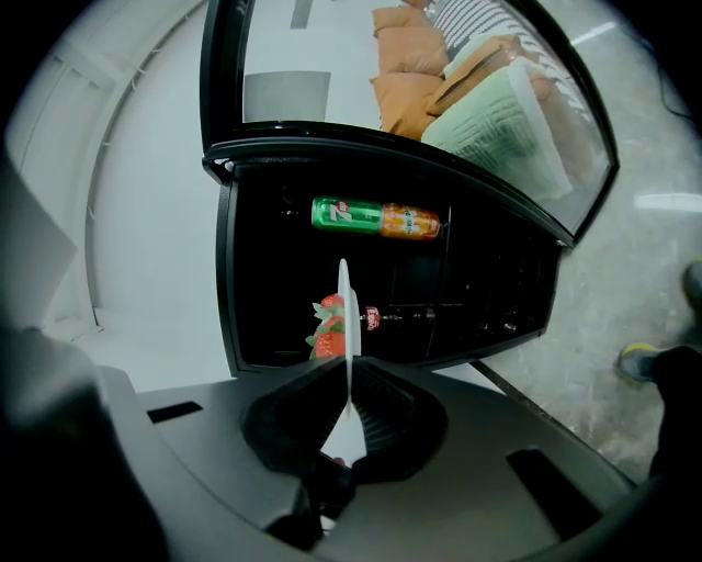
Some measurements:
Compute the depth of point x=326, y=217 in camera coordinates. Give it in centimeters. 22
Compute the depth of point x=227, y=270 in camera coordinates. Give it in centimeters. 19
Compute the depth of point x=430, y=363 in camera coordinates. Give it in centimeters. 27
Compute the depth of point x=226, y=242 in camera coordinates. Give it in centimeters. 19
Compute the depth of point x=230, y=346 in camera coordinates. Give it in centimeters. 21
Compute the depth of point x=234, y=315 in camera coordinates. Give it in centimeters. 20
